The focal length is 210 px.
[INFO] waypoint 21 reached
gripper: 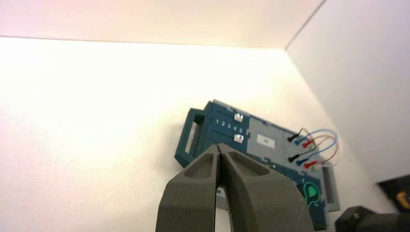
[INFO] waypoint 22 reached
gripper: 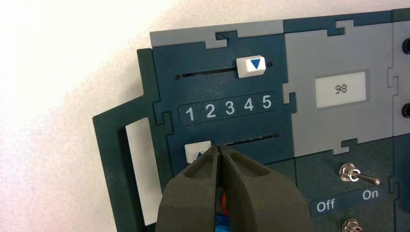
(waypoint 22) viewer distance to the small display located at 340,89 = 17.1 cm.
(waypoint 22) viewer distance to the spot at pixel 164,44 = 14.2 cm.
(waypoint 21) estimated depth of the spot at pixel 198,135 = 45.4 cm.
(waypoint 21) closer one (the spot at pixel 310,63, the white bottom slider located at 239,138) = The white bottom slider located at 239,138.
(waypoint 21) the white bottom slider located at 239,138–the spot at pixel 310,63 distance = 44.2 cm.
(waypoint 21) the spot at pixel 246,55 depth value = 70.4 cm.
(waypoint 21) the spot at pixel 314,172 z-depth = 49.2 cm.
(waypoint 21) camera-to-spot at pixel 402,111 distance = 50.6 cm.
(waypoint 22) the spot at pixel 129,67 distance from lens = 21.9 cm.
